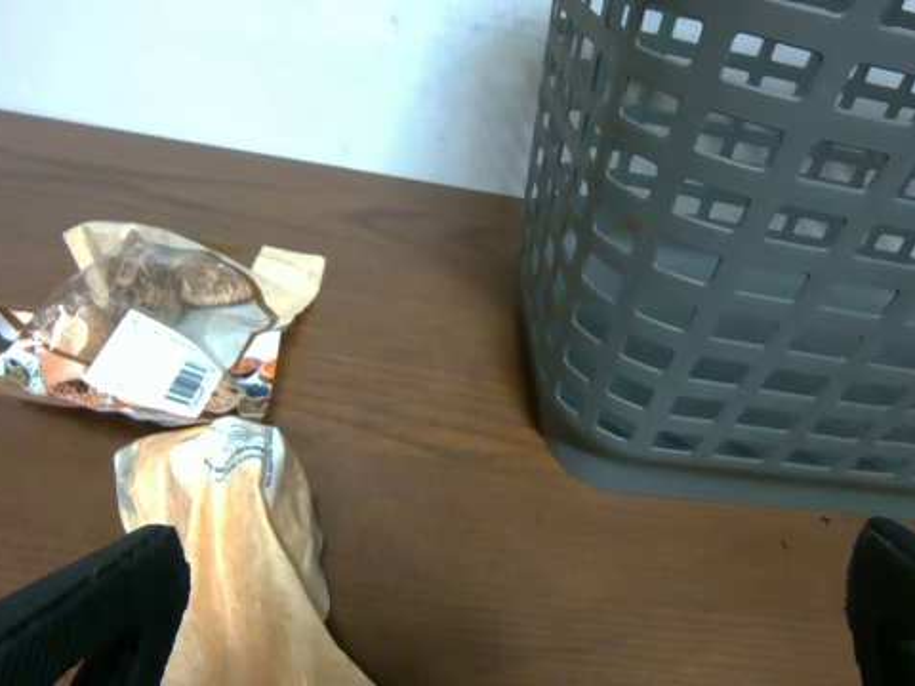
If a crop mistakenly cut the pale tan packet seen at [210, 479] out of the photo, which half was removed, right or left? left
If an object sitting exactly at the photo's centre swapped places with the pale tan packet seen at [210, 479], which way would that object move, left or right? left
